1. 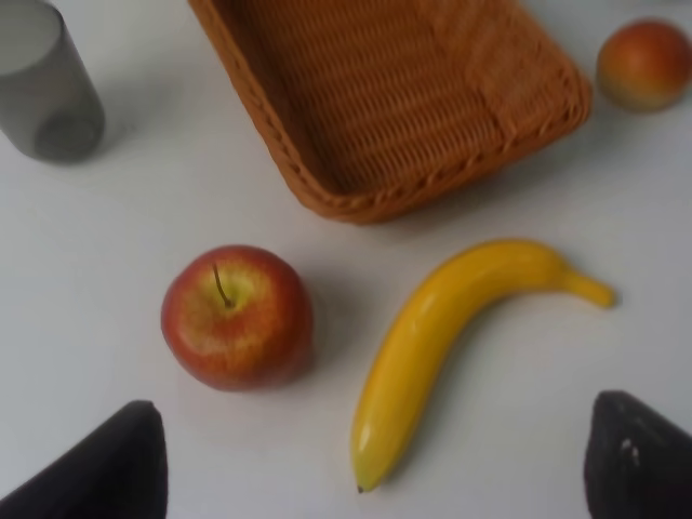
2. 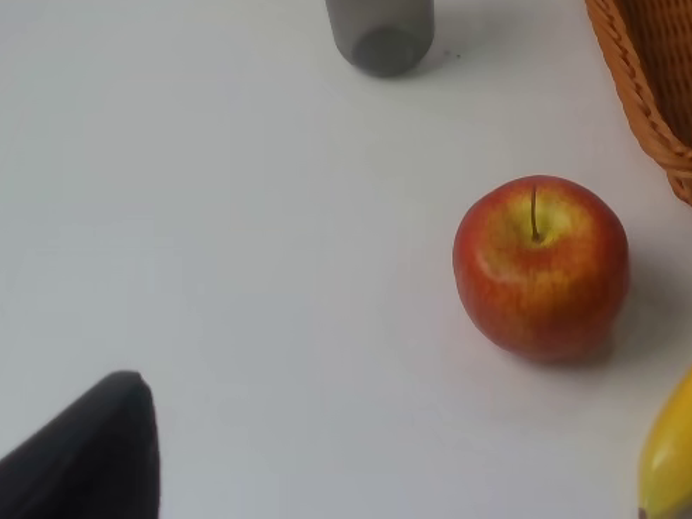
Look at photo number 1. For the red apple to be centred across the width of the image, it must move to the right.
